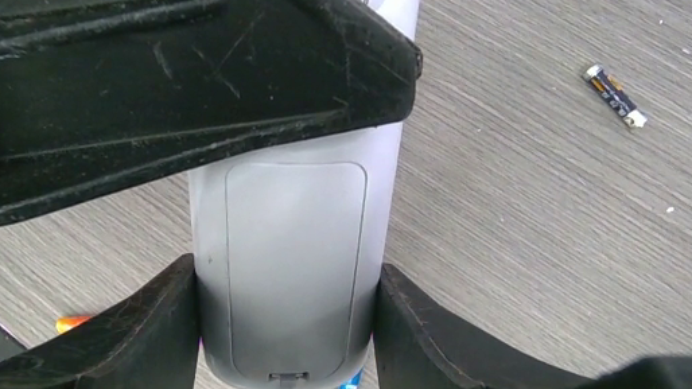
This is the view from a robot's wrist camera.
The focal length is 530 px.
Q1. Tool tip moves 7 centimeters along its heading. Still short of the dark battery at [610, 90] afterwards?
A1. yes

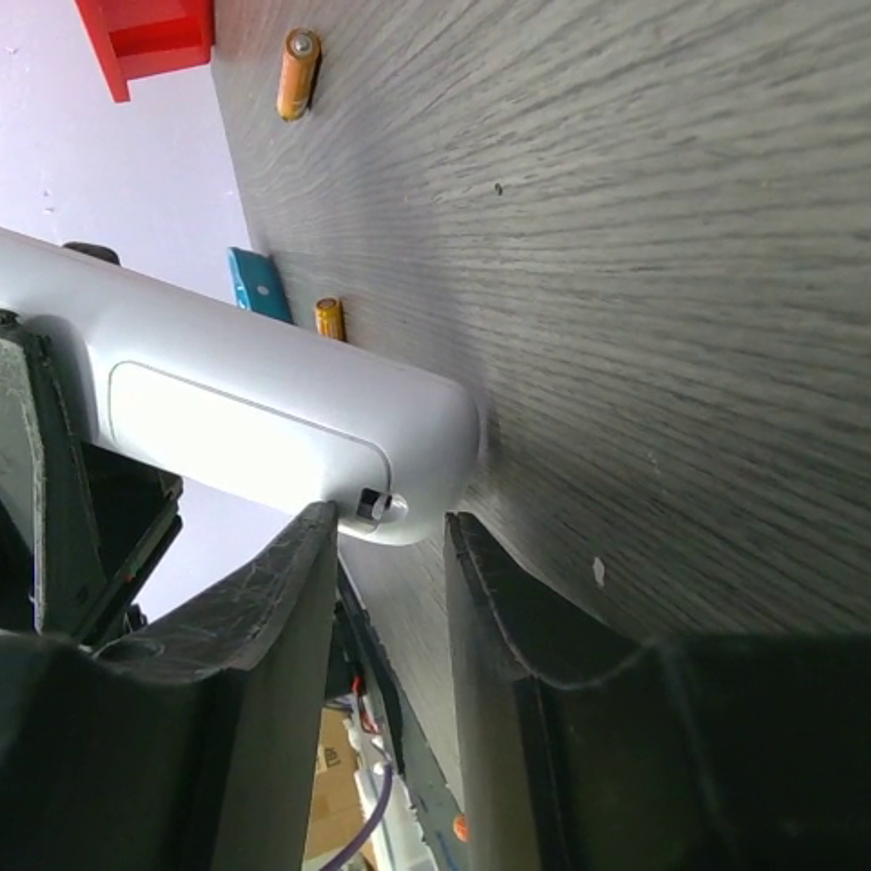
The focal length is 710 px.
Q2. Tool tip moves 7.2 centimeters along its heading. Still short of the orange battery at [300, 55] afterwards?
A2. yes

